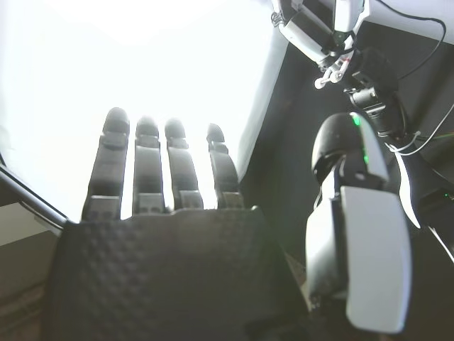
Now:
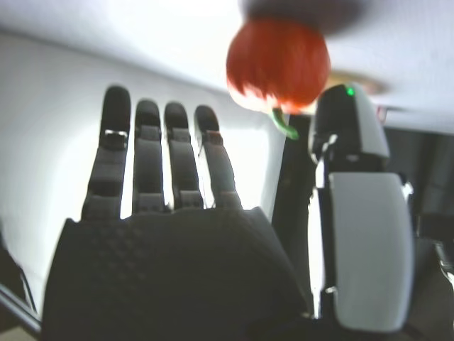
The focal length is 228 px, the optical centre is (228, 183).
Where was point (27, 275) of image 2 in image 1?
out of view
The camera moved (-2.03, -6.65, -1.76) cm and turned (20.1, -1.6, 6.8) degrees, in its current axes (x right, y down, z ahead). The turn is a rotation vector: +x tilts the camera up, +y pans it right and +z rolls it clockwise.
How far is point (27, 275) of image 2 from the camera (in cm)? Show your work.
In image 1: out of view, so can't triangulate
Estimated depth ≈ 31.5 cm
